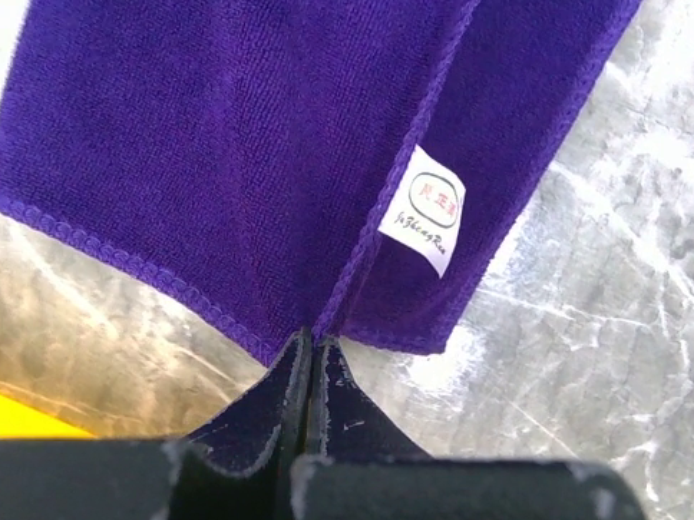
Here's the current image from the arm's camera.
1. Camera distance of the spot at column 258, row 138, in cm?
It's roughly 16.7cm from the lens.
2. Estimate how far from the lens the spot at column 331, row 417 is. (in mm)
It's about 90mm away.
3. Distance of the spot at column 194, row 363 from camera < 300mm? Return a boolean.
True
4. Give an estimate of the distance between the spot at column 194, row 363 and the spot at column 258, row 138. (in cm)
Approximately 7.9cm.
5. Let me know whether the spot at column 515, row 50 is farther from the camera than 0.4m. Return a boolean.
False
